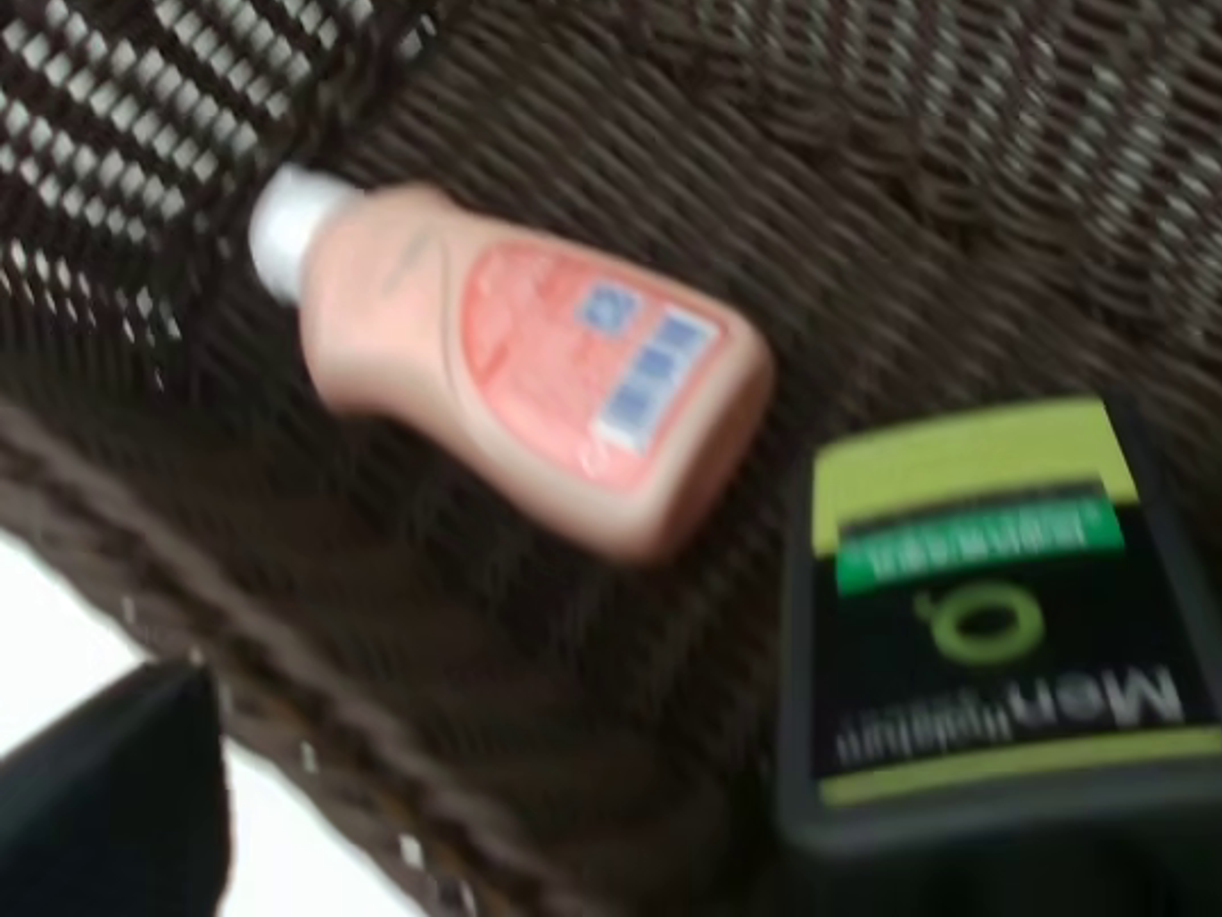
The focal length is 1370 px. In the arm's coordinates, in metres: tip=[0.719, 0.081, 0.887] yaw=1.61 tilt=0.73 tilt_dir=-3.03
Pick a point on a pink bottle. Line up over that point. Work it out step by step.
Pink bottle: at (524, 358)
Going straight down, the gripper lands at: (794, 776)
Gap right in the image ~ -0.048 m
Gap up in the image ~ 0.077 m
Image right, in the arm's axes = (cos(yaw), sin(yaw)) = (cos(1.61), sin(1.61)) = (-0.039, 0.999)
Image up, in the arm's axes = (-sin(yaw), cos(yaw)) = (-0.999, -0.039)
Move = gap right * image right + gap up * image up = -0.048 * (-0.039, 0.999) + 0.077 * (-0.999, -0.039) = (-0.075, -0.051) m
Goal = tip + move = (0.719, 0.081) + (-0.075, -0.051) = (0.644, 0.030) m
Length of the move = sqrt((-0.075)**2 + (-0.051)**2) = 0.091 m
Lined up before the move (within 0.02 m)? 0.091 >= 0.02, so no
